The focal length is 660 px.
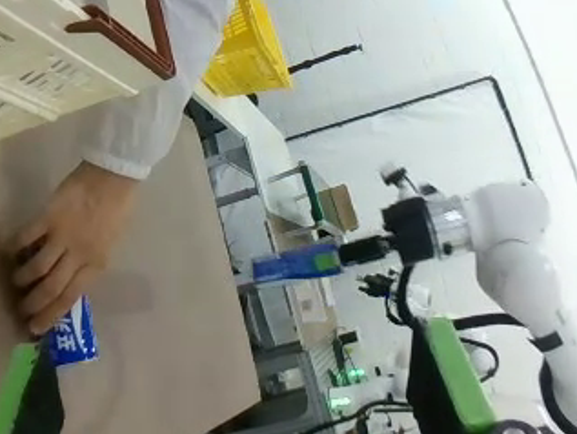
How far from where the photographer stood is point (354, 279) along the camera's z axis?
169.10 inches

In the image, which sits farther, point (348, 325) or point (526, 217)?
point (348, 325)

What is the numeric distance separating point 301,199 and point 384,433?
4.172 ft

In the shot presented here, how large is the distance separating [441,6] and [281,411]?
2880mm

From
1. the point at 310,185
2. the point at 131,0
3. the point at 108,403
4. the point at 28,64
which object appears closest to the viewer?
the point at 28,64

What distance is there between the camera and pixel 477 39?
4.241 metres

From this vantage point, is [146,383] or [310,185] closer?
[146,383]

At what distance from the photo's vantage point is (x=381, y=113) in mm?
4404

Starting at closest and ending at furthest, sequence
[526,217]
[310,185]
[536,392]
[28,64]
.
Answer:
1. [28,64]
2. [526,217]
3. [310,185]
4. [536,392]

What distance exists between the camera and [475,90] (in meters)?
4.253

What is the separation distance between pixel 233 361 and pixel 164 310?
282 millimetres

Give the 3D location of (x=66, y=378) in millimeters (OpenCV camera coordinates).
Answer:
(-218, 165, 623)

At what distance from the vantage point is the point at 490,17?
13.836 ft

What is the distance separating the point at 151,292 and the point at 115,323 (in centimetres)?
14.3

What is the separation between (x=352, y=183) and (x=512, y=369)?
5.362 ft

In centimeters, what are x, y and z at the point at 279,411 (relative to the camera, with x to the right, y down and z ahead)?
(-2.7, 90.4, 299.8)

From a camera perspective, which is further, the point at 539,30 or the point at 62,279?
the point at 539,30

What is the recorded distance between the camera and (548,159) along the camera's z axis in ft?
13.481

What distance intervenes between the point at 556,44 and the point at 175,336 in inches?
155.15

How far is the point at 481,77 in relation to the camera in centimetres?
423.3

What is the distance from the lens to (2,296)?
0.558m

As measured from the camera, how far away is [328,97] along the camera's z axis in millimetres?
4488

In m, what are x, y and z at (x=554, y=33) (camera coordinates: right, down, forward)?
(1.821, -1.185, 4.100)
